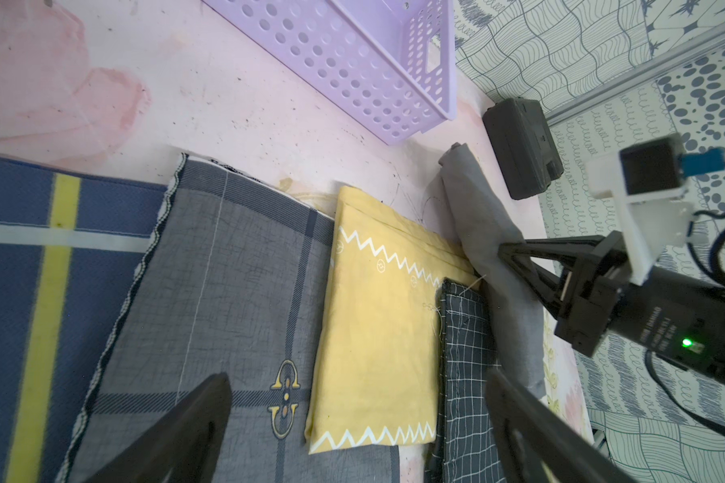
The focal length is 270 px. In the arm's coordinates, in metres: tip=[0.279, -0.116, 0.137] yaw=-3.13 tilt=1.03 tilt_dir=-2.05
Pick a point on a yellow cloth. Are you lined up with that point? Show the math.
Yellow cloth: pixel (375, 384)
Going straight down, the gripper lands at: (259, 374)
Offset right in the image ≈ 0.093 m
Offset up in the image ≈ -0.010 m
Image right, in the arm's axes = (cos(yaw), sin(yaw)) = (cos(-3.13), sin(-3.13)) = (-1.000, -0.012)
Image up, in the arm's axes = (-sin(yaw), cos(yaw)) = (0.012, -1.000)
Move = offset right × image right + offset up × image up = 0.093 × (-1.000, -0.012) + (-0.010) × (0.012, -1.000) = (-0.093, 0.009) m
New position = tip + move = (0.279, -0.116) + (-0.093, 0.009) = (0.186, -0.107) m
Distance to move = √((-0.093)² + 0.009²) = 0.093 m
Lined up (within 0.02 m)? 0.093 ≥ 0.02, so no
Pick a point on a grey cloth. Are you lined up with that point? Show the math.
Grey cloth: pixel (487, 228)
Going straight down, the gripper lands at: (259, 374)
Offset right in the image ≈ 0.228 m
Offset up in the image ≈ 0.136 m
Image right, in the arm's axes = (cos(yaw), sin(yaw)) = (cos(-3.13), sin(-3.13)) = (-1.000, -0.012)
Image up, in the arm's axes = (-sin(yaw), cos(yaw)) = (0.012, -1.000)
Move = offset right × image right + offset up × image up = 0.228 × (-1.000, -0.012) + 0.136 × (0.012, -1.000) = (-0.226, -0.139) m
New position = tip + move = (0.279, -0.116) + (-0.226, -0.139) = (0.053, -0.255) m
Distance to move = √((-0.226)² + (-0.139)²) = 0.265 m
Lined up (within 0.02 m)? 0.265 ≥ 0.02, so no
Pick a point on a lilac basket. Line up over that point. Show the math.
Lilac basket: pixel (353, 46)
Going straight down, the gripper lands at: (259, 374)
Offset right in the image ≈ 0.025 m
Offset up in the image ≈ 0.235 m
Image right, in the arm's axes = (cos(yaw), sin(yaw)) = (cos(-3.13), sin(-3.13)) = (-1.000, -0.012)
Image up, in the arm's axes = (-sin(yaw), cos(yaw)) = (0.012, -1.000)
Move = offset right × image right + offset up × image up = 0.025 × (-1.000, -0.012) + 0.235 × (0.012, -1.000) = (-0.022, -0.235) m
New position = tip + move = (0.279, -0.116) + (-0.022, -0.235) = (0.257, -0.351) m
Distance to move = √((-0.022)² + (-0.235)²) = 0.236 m
Lined up to begin with (within 0.02 m)? 0.236 ≥ 0.02, so no
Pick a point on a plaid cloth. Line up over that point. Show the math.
Plaid cloth: pixel (463, 457)
Going straight down, the gripper lands at: (259, 374)
Offset right in the image ≈ 0.217 m
Offset up in the image ≈ -0.079 m
Image right, in the arm's axes = (cos(yaw), sin(yaw)) = (cos(-3.13), sin(-3.13)) = (-1.000, -0.012)
Image up, in the arm's axes = (-sin(yaw), cos(yaw)) = (0.012, -1.000)
Move = offset right × image right + offset up × image up = 0.217 × (-1.000, -0.012) + (-0.079) × (0.012, -1.000) = (-0.218, 0.076) m
New position = tip + move = (0.279, -0.116) + (-0.218, 0.076) = (0.061, -0.040) m
Distance to move = √((-0.218)² + 0.076²) = 0.231 m
Lined up to begin with (within 0.02 m)? 0.231 ≥ 0.02, so no
